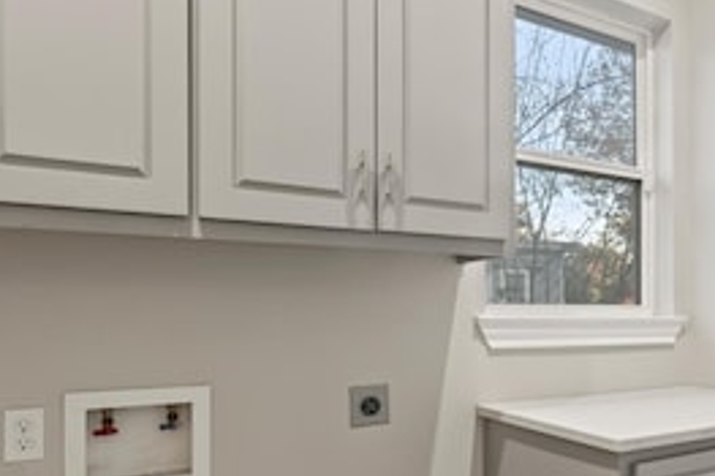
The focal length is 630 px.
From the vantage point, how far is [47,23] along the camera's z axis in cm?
132

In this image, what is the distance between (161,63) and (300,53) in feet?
0.89

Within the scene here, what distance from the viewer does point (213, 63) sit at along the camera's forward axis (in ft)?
4.61

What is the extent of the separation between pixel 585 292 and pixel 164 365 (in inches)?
56.0

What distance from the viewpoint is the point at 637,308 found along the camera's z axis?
7.47 feet

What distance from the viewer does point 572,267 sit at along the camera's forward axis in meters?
2.21

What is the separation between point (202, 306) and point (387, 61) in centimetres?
73

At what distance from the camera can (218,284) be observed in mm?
1675

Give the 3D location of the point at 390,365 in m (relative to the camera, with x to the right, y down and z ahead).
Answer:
(0.11, 0.37, 1.80)

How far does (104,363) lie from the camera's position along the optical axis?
158cm

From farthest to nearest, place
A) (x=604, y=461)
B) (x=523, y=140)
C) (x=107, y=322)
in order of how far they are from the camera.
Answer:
(x=523, y=140)
(x=107, y=322)
(x=604, y=461)

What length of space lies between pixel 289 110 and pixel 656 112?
164 cm

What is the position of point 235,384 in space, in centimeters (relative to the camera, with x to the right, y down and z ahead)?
(-28, 38, 166)

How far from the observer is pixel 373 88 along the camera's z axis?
4.99 ft

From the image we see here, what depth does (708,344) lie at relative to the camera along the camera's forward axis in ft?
7.12

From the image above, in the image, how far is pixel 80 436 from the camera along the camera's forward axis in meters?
1.54

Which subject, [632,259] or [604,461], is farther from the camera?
[632,259]

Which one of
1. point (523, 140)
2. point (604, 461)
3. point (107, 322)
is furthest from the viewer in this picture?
point (523, 140)

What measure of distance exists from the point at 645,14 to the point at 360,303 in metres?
1.61

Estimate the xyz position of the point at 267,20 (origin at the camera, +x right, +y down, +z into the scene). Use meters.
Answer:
(-0.16, -0.44, 1.45)

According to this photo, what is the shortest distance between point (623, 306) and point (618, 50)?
1021mm

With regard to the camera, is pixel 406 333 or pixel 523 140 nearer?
pixel 406 333

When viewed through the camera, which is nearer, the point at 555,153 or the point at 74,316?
the point at 74,316
